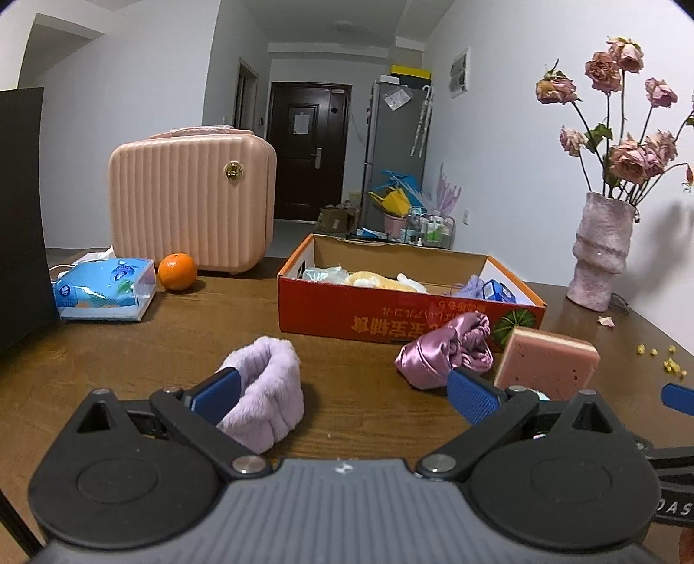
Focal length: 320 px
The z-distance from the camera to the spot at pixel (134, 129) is 221 cm.
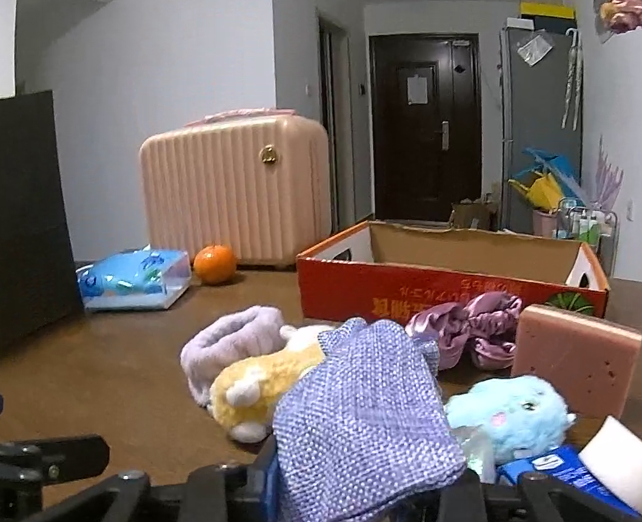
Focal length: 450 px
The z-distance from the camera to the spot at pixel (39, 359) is 45 cm.
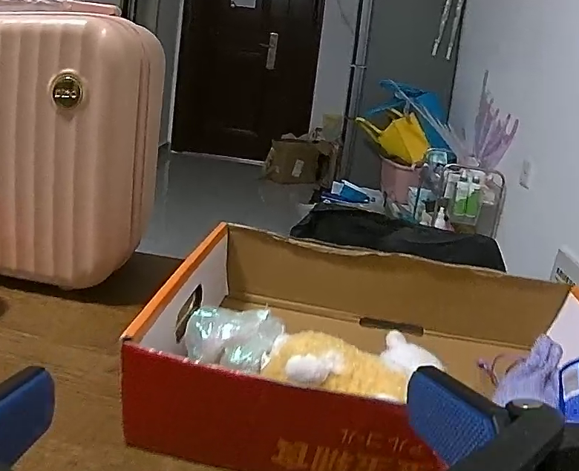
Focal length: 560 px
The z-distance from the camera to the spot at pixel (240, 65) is 461 cm.
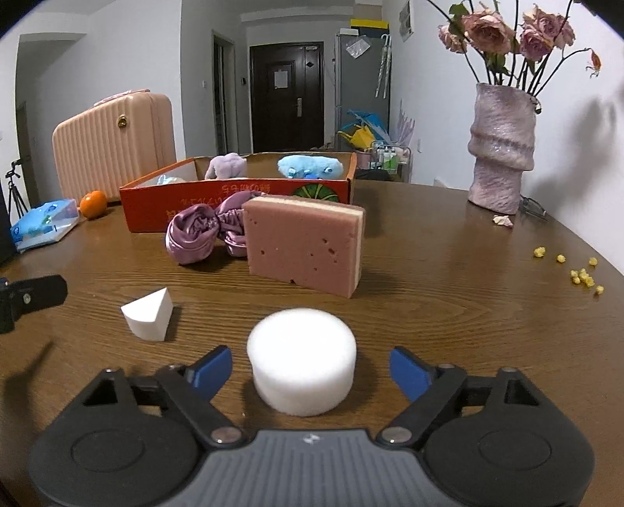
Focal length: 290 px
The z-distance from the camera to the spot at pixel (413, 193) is 51 cm.
